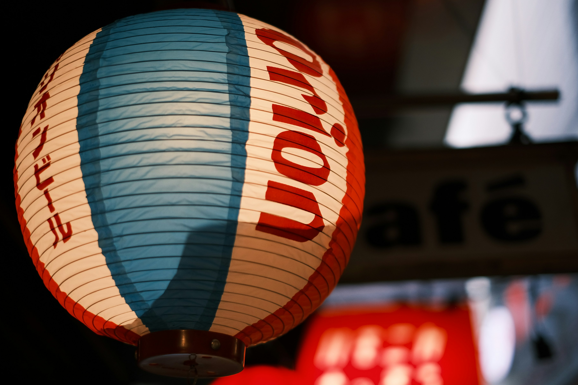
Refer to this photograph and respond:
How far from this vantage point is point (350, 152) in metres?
1.11

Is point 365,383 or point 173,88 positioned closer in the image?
point 173,88

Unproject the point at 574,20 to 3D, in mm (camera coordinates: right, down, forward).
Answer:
(1724, -1035, 3170)

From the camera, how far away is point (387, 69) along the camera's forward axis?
3.31 metres

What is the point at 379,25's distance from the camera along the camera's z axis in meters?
3.03

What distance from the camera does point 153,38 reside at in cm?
104

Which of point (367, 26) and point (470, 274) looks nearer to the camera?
point (470, 274)

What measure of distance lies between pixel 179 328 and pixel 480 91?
2.80 metres

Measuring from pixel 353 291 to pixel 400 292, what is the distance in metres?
0.54

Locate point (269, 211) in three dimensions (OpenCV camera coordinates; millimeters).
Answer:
(-35, 33, 937)

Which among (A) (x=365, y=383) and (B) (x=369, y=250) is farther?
(A) (x=365, y=383)

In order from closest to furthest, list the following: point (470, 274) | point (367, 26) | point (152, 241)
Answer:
point (152, 241)
point (470, 274)
point (367, 26)

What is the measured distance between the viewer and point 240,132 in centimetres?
93

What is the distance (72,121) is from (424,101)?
1902 millimetres

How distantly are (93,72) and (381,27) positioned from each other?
234 centimetres

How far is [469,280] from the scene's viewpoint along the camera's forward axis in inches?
223

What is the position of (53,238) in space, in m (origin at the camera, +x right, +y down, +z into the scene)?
(-0.44, 0.09, 0.99)

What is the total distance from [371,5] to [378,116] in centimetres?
65

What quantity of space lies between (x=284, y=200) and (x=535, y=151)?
1728 millimetres

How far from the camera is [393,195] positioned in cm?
228

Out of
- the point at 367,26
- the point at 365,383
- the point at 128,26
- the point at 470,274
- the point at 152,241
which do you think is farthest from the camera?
the point at 365,383

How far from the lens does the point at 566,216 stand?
2144 millimetres

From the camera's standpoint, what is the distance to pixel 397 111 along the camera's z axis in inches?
146
